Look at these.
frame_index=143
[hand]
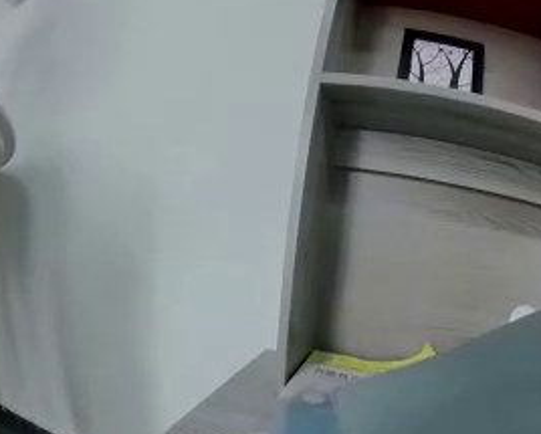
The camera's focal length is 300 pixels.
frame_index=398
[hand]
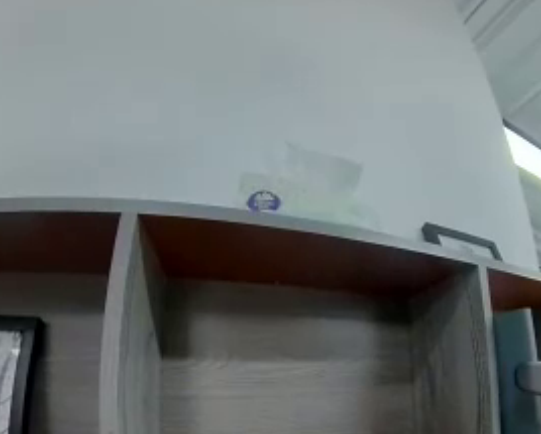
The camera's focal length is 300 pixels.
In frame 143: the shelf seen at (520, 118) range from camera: 24.7 cm.
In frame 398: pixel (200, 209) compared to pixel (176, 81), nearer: Pixel (200, 209).
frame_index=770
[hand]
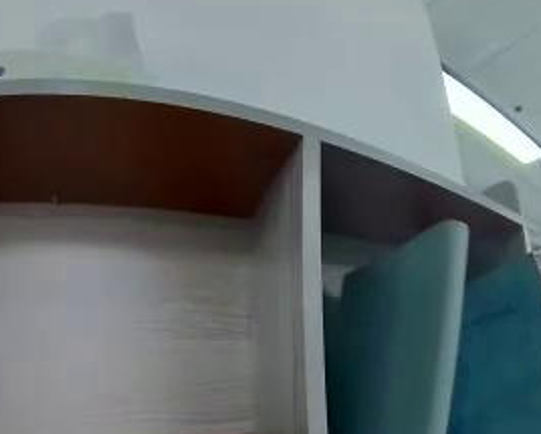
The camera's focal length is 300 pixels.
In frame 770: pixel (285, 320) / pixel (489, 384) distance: 20.9 cm.
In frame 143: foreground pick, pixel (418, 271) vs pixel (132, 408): Pixel (418, 271).
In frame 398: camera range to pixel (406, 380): 31.0 cm.
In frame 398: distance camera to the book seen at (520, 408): 17.4 cm.
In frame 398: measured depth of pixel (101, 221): 23.2 cm.
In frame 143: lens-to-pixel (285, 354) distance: 29.7 cm.
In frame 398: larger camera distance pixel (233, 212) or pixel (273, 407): Pixel (273, 407).
